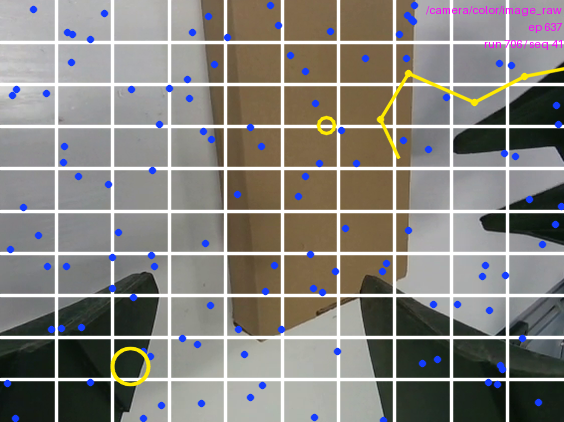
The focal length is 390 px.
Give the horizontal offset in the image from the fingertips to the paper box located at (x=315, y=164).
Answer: Right by 2.9cm.
